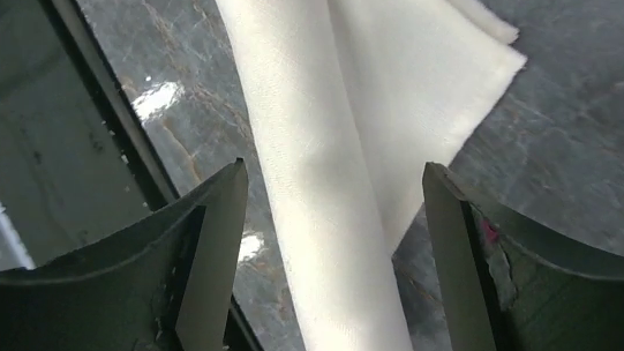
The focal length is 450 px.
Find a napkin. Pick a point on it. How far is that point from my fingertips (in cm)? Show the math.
Where the fingertips would meet: at (334, 174), depth: about 14.9 cm
Napkin: at (371, 62), depth: about 20.9 cm
Forward = object depth - fingertip depth = 20.9 - 14.9 = 6.0 cm
Right of the fingertips: about 1.7 cm
Down from the fingertips: about -4.3 cm
Total distance = sqrt(forward^2 + right^2 + down^2) = sqrt(6.0^2 + 1.7^2 + (-4.3)^2) = 7.6 cm
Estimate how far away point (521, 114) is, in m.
0.192
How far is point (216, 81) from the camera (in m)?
0.239
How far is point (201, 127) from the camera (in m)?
0.248
